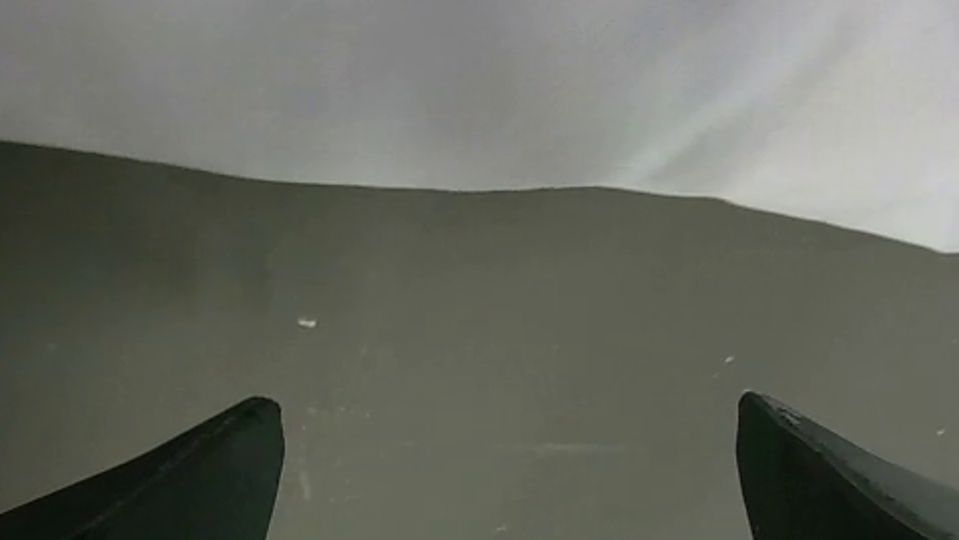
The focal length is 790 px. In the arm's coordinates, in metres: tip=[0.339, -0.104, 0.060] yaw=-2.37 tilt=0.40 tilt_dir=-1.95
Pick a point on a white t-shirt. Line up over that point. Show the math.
White t-shirt: pixel (510, 11)
Going straight down, the gripper lands at: (437, 277)
Offset right in the picture ≈ 0.018 m
Offset up in the picture ≈ 0.060 m
Picture right, in the arm's axes = (cos(yaw), sin(yaw)) = (cos(-2.37), sin(-2.37)) = (-0.717, -0.697)
Picture up, in the arm's axes = (-sin(yaw), cos(yaw)) = (0.697, -0.717)
Move = offset right × picture right + offset up × picture up = 0.018 × (-0.717, -0.697) + 0.060 × (0.697, -0.717) = (0.029, -0.056) m
New position = tip + move = (0.339, -0.104) + (0.029, -0.056) = (0.368, -0.160) m
Distance to move = √(0.029² + (-0.056)²) = 0.063 m
Lined up before the move (within 0.02 m)? 0.063 ≥ 0.02, so no
